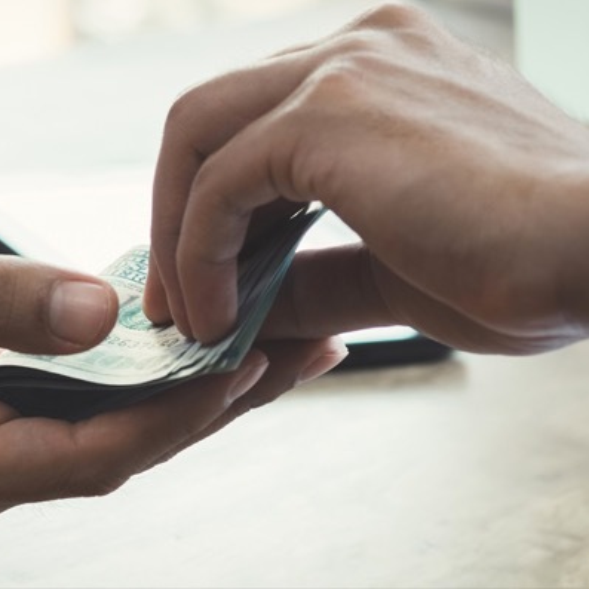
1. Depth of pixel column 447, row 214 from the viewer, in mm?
around 533 mm
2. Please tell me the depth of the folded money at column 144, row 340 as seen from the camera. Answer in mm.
around 606 mm
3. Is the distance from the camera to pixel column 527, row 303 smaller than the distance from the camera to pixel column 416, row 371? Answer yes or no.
yes
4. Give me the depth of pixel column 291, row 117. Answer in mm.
around 555 mm
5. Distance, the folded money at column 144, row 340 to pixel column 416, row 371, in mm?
around 178 mm
